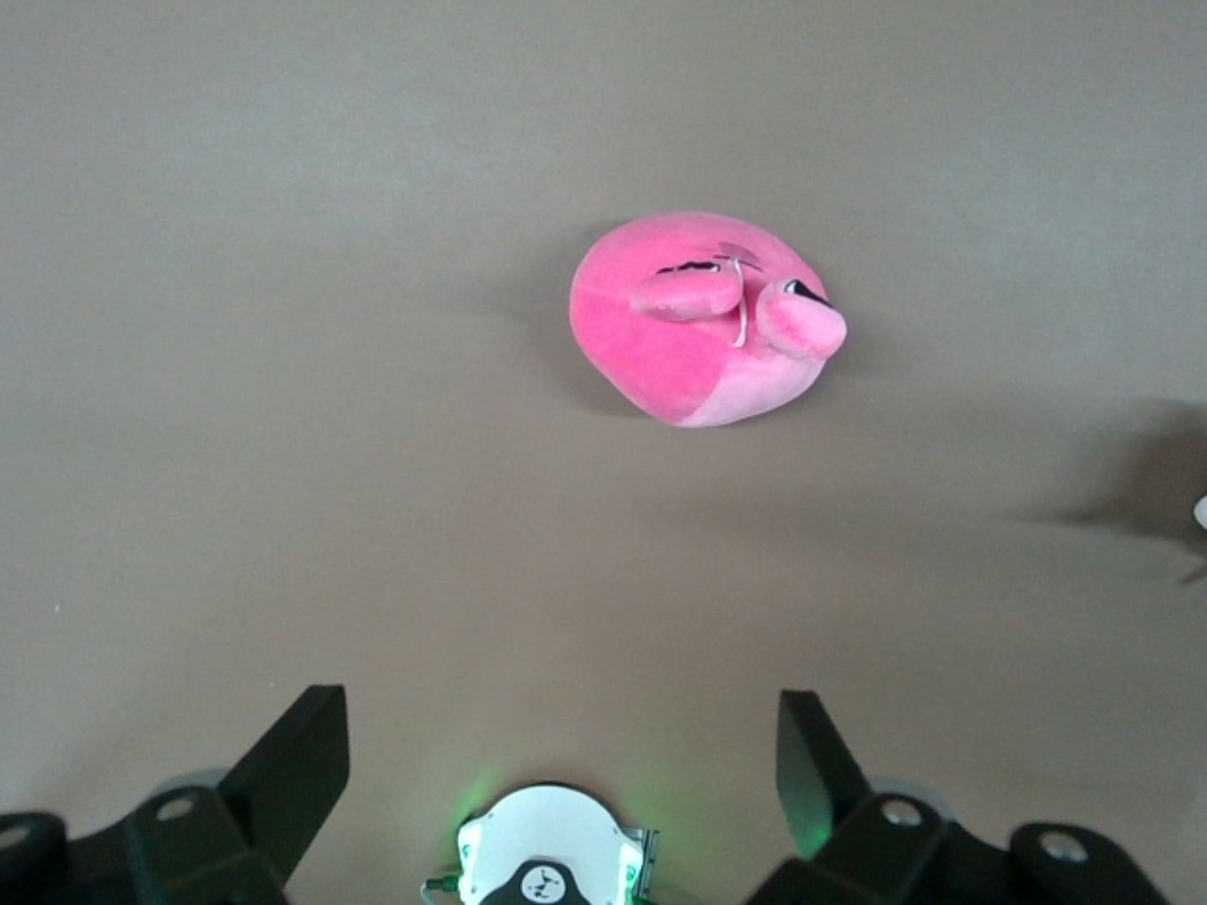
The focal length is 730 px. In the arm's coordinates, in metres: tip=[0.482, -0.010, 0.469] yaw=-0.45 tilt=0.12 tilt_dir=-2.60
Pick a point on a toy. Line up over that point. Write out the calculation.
Toy: pixel (702, 315)
Going straight down, the gripper lands at: (632, 430)
Error right in the picture ≈ 0.048 m
Error up in the picture ≈ 0.093 m
Picture right, in the arm's axes = (cos(yaw), sin(yaw)) = (cos(-0.45), sin(-0.45)) = (0.900, -0.435)
Picture up, in the arm's axes = (-sin(yaw), cos(yaw)) = (0.435, 0.900)
Move = error right × picture right + error up × picture up = 0.048 × (0.900, -0.435) + 0.093 × (0.435, 0.900) = (0.084, 0.063) m
Target = tip + move = (0.482, -0.010) + (0.084, 0.063) = (0.566, 0.053) m
Distance to move = √(0.084² + 0.063²) = 0.105 m
Lined up before moving (within 0.02 m)? 0.105 ≥ 0.02, so no
